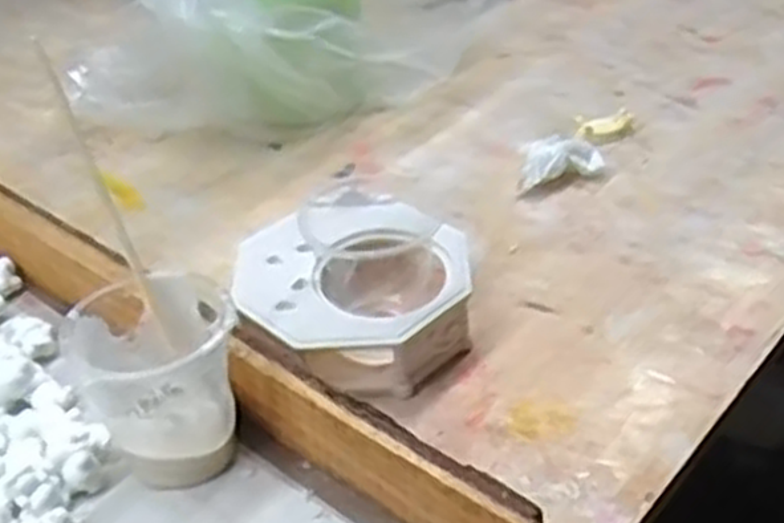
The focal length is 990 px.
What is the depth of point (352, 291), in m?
0.482
